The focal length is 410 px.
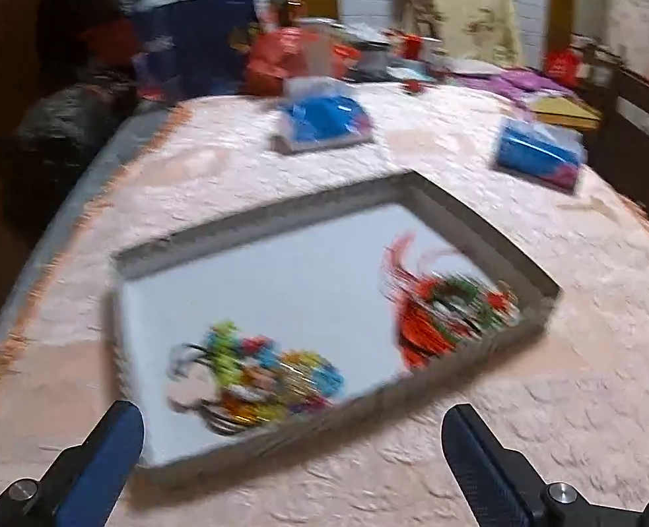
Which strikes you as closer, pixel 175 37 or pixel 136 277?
pixel 136 277

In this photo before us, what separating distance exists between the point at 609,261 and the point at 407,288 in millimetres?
257

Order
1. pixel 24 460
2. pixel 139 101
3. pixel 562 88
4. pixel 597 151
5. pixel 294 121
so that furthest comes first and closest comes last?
pixel 562 88
pixel 139 101
pixel 597 151
pixel 294 121
pixel 24 460

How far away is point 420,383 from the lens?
258mm

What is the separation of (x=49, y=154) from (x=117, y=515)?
797 millimetres

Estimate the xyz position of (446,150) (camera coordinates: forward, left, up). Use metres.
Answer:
(0.588, -0.187, 0.176)

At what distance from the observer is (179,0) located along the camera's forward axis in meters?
0.720

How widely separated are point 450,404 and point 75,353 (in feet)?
0.999

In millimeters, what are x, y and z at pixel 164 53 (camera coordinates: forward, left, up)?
(784, 349, 486)

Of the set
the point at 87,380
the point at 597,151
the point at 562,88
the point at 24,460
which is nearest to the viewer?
the point at 24,460

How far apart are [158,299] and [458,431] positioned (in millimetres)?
304

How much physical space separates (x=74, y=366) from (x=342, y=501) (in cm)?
24.1

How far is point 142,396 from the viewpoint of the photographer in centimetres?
26.4

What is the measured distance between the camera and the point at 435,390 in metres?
0.268

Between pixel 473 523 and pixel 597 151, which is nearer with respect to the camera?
pixel 473 523

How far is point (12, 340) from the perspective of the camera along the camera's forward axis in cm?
30.5

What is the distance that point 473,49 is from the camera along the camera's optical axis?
2633mm

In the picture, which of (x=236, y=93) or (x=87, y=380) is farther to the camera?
(x=236, y=93)

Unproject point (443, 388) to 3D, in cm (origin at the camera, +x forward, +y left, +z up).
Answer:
(27.0, -8.5, -8.6)

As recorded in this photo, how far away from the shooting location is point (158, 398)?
0.263 m

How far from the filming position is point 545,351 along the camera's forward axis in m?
0.290

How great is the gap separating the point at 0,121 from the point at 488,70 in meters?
2.701

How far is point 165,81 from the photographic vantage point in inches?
32.52
